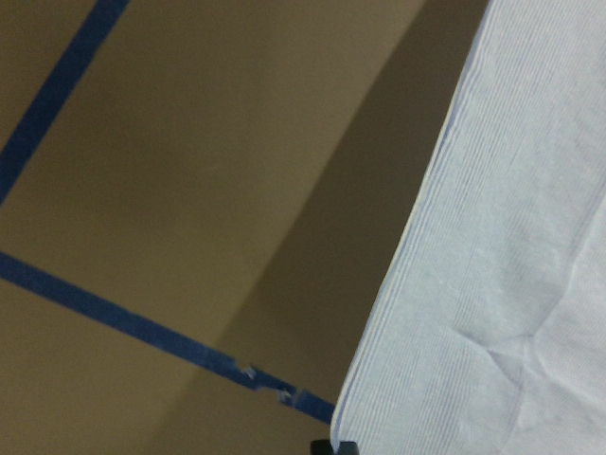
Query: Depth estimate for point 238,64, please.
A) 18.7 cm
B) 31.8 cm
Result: A) 18.7 cm
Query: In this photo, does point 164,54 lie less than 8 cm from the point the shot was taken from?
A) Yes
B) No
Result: B) No
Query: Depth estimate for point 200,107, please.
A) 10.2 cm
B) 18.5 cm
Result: B) 18.5 cm
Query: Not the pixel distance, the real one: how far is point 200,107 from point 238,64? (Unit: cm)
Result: 2.4 cm
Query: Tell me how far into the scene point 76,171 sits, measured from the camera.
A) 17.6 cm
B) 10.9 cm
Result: A) 17.6 cm
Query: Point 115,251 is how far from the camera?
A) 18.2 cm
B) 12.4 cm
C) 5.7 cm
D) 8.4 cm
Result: A) 18.2 cm
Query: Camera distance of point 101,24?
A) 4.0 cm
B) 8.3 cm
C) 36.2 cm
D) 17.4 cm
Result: D) 17.4 cm
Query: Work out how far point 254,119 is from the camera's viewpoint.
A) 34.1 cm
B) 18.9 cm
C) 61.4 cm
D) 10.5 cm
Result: B) 18.9 cm
